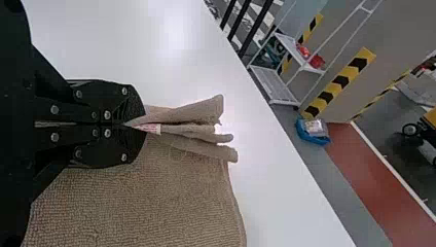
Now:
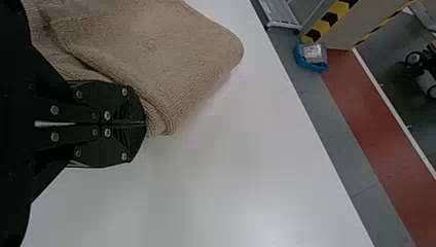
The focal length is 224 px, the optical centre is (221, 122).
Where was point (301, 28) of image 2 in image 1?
[300, 105]
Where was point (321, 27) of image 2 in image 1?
[319, 104]
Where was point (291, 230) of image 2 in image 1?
out of view
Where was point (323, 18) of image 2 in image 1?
[319, 96]
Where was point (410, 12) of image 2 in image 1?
[397, 89]
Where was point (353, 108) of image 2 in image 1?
[362, 181]
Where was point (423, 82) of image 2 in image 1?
[425, 152]
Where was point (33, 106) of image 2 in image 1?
on the gripper
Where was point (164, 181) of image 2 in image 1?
out of view
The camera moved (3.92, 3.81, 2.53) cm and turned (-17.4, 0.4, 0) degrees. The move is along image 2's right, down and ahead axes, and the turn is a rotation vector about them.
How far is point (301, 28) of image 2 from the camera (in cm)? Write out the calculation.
Same point in image 1: (300, 105)
Lens distortion: small
Without the rotation = (300, 105) rotated by (17.4, -0.4, 0) degrees = (304, 33)
Disparity in y = 33 - 28 = 5 px, too small to triangulate
Depth by eye ≈ 209.5 cm
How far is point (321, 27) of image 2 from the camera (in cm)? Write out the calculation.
Same point in image 1: (319, 104)
Lens distortion: small
Without the rotation = (319, 104) rotated by (17.4, -0.4, 0) degrees = (324, 32)
Disparity in y = 32 - 27 = 5 px, too small to triangulate
Depth by eye ≈ 197.9 cm
